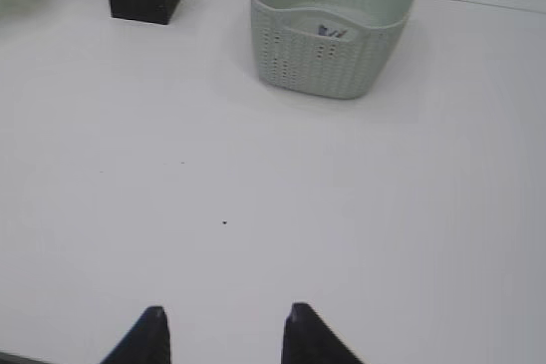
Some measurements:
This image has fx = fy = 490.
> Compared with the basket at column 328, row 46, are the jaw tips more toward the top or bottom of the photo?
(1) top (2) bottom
2
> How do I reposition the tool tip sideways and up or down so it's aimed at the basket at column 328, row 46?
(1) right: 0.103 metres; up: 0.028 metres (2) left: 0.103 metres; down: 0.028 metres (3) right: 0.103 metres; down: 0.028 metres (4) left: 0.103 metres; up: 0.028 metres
1
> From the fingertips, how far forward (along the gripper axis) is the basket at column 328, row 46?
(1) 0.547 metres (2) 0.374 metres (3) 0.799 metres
2
